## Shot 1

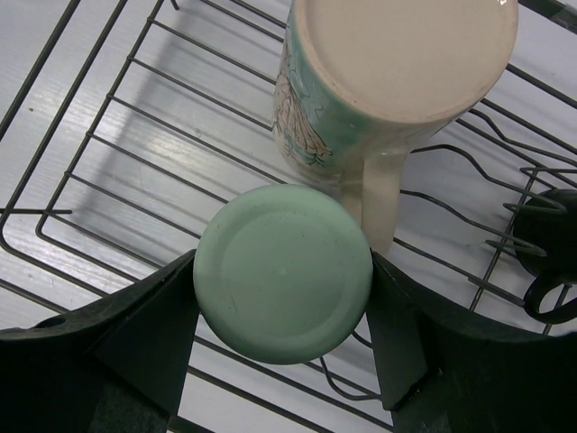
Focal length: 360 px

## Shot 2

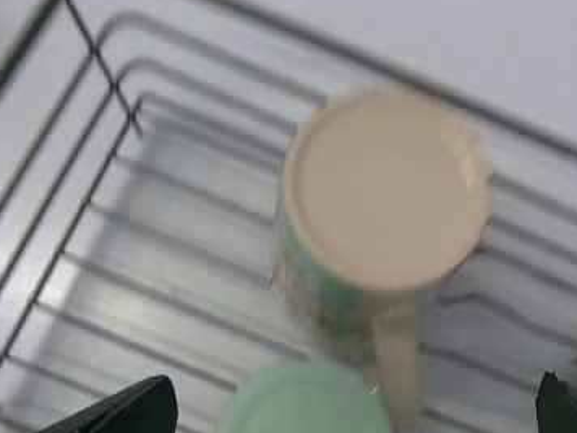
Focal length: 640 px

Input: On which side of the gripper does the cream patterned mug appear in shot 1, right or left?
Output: right
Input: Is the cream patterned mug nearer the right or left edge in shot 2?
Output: right
